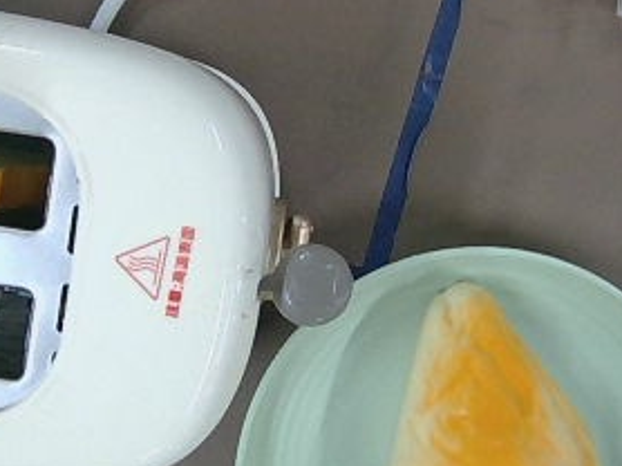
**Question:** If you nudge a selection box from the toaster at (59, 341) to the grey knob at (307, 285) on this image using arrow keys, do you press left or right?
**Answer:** right

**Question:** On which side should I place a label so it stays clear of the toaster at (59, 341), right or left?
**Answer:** right

